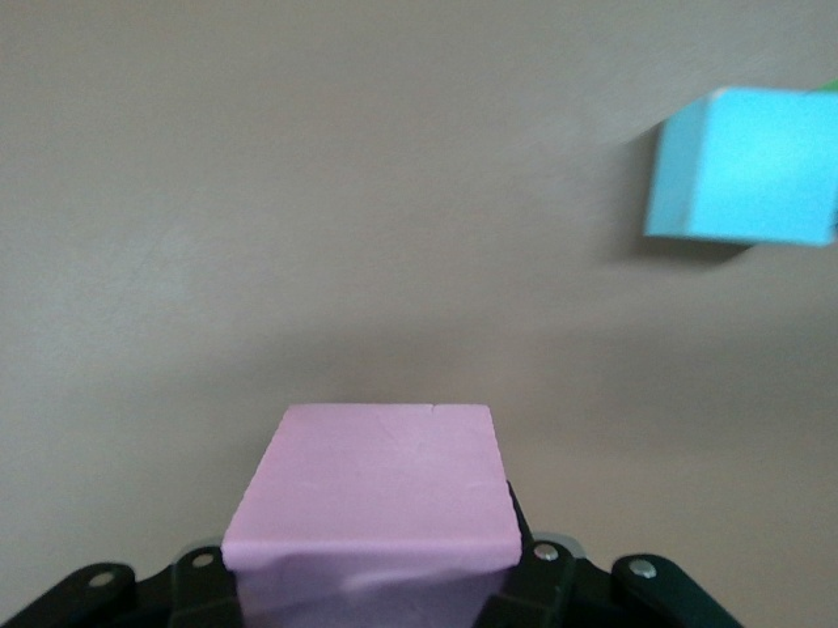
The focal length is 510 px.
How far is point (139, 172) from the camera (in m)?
0.306
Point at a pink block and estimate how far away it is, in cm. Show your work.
Position in the image: (376, 513)
Edge pixels: (235, 516), (515, 516)
Size in the image = 515 - 235 = 280 px
Real size ≈ 6.1 cm
Distance from the camera = focal length · real size / size in the image = 510 · 6.1 / 280 = 11.1 cm
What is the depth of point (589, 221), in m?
0.278
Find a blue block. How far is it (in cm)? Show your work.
Position in the image: (746, 169)
Edge pixels: (740, 242), (748, 88)
Size in the image = √((748 - 740)² + (242 - 88)²) = 154 px
Real size ≈ 6.4 cm
Distance from the camera = focal length · real size / size in the image = 510 · 6.4 / 154 = 21.2 cm
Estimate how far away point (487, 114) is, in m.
0.278
